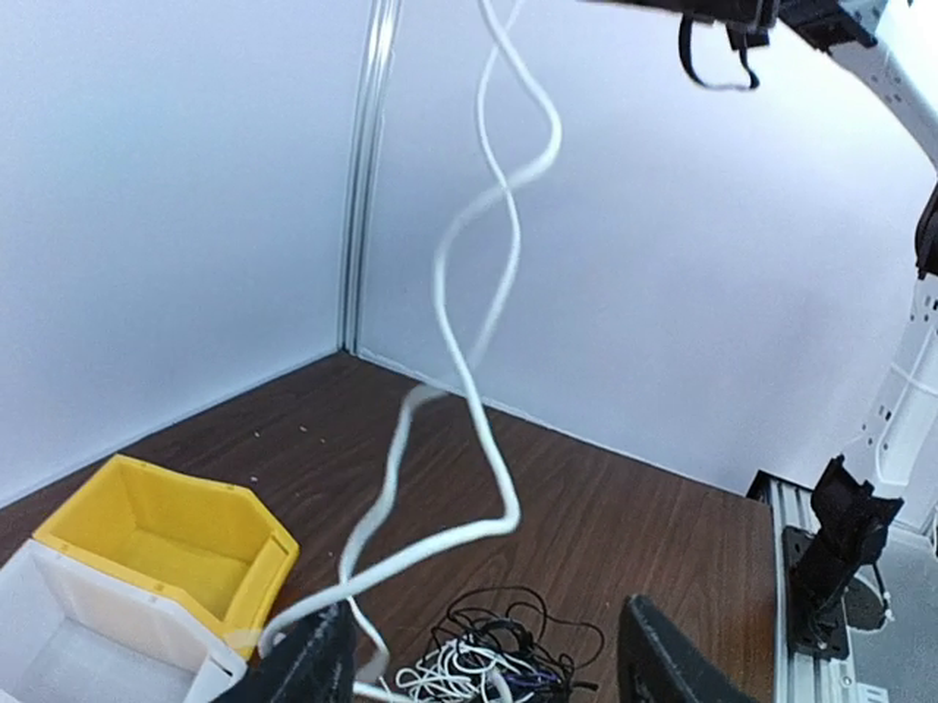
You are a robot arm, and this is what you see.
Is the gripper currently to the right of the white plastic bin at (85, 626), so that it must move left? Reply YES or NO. YES
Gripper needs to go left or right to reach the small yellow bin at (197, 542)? left
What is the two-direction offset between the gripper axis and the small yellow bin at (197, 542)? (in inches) left: 10.0 inches / down: 8.1 inches
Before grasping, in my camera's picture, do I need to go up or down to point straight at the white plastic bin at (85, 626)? down
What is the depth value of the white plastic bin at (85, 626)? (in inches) approximately 10.2 inches
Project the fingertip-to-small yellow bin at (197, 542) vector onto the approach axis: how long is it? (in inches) approximately 8.1 inches
